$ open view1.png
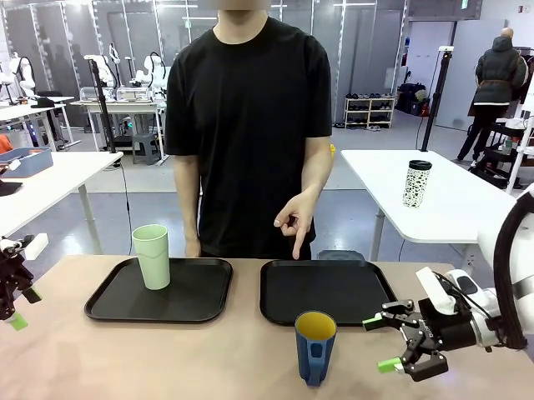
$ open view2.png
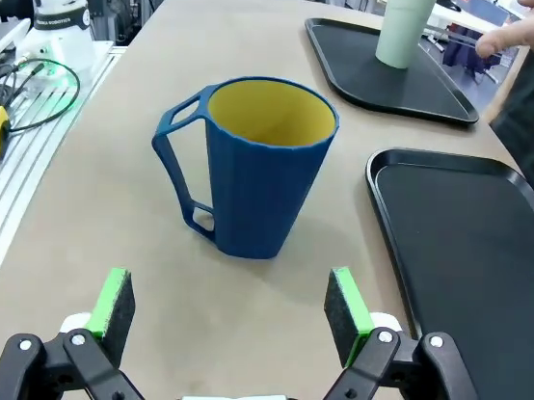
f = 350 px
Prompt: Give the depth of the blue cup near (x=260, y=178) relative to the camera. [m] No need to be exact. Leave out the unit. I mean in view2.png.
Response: 0.19

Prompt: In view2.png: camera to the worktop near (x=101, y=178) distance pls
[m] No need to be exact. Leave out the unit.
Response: 0.31

